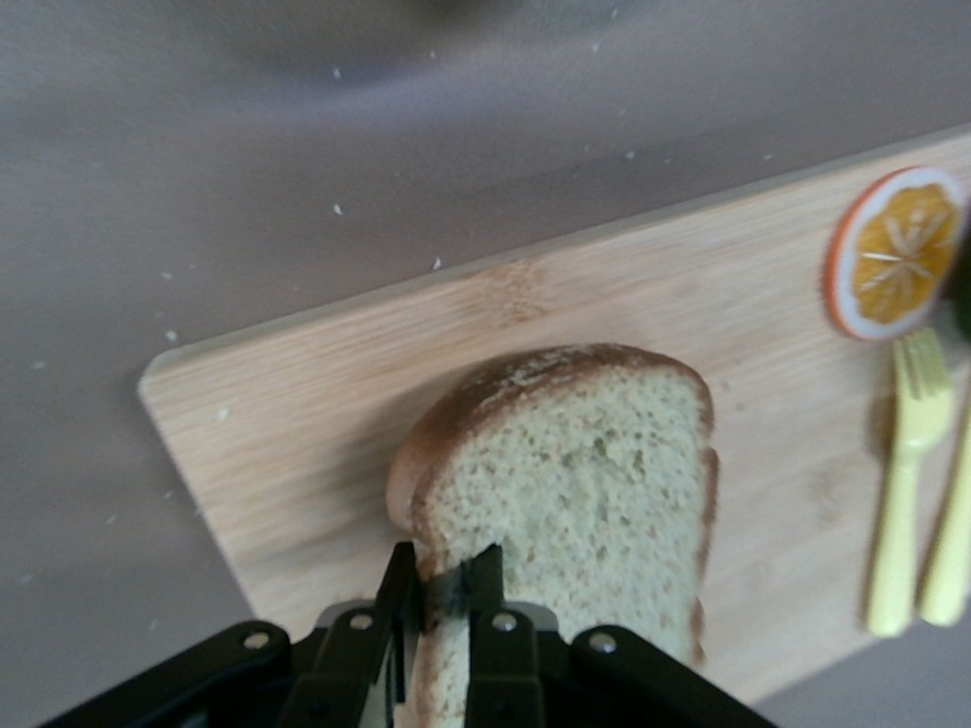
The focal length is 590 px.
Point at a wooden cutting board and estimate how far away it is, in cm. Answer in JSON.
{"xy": [284, 416], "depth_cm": 15.6}
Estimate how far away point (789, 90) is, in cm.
18.2
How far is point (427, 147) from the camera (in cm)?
15.6
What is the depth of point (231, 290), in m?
0.15
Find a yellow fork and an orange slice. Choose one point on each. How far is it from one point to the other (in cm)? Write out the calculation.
Yellow fork: at (926, 390), depth ≈ 21.8 cm
Orange slice: at (898, 238), depth ≈ 19.2 cm
Offset across the image ≈ 5.8 cm
Depth offset = 21.8 - 19.2 = 2.6 cm
Distance = sqrt(offset across the image^2 + depth offset^2) = sqrt(5.8^2 + 2.6^2) = 6.4 cm
